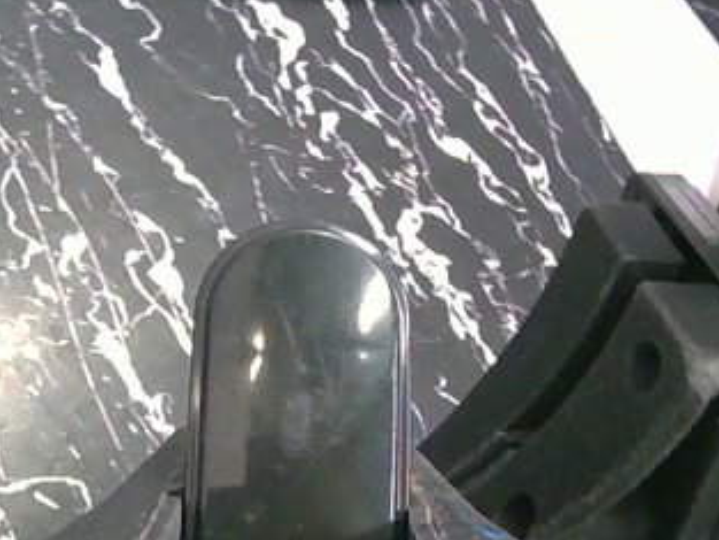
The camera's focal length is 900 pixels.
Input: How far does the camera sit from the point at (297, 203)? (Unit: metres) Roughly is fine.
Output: 0.51 m
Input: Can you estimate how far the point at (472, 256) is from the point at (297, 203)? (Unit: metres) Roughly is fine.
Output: 0.13 m
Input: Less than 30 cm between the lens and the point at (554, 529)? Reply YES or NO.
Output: YES
